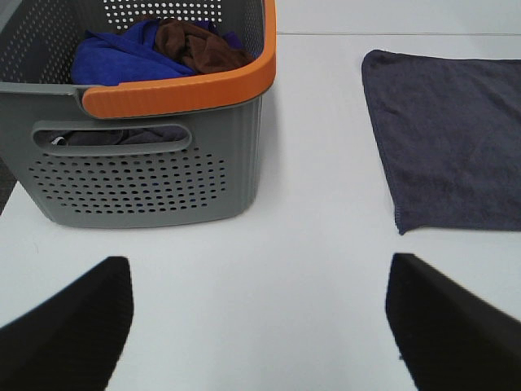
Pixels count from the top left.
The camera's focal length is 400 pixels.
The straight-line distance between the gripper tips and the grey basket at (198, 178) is 10.2 in.
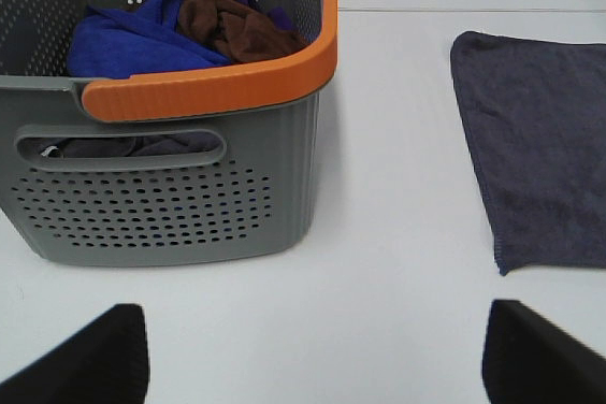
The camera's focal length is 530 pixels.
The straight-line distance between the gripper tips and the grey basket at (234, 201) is 10.2 in.
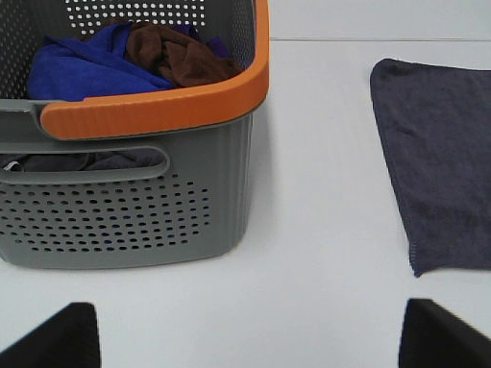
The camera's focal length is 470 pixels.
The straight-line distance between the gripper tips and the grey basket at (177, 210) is 10.2 in.
